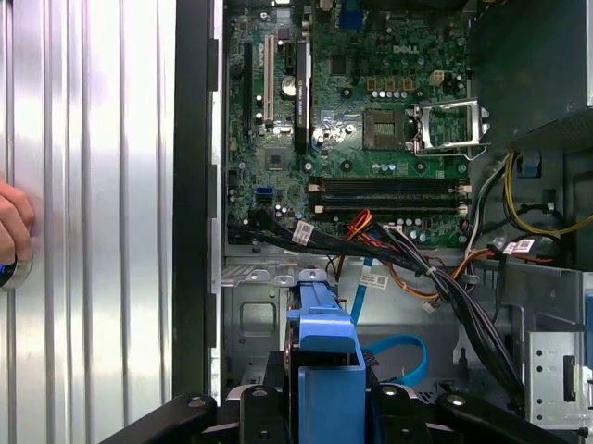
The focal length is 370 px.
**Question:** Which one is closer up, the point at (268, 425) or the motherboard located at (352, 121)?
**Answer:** The point at (268, 425)

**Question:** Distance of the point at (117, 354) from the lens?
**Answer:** ~0.382 metres

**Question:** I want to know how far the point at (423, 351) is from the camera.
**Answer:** ~0.379 metres

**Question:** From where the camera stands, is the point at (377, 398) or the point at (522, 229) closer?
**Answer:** The point at (377, 398)

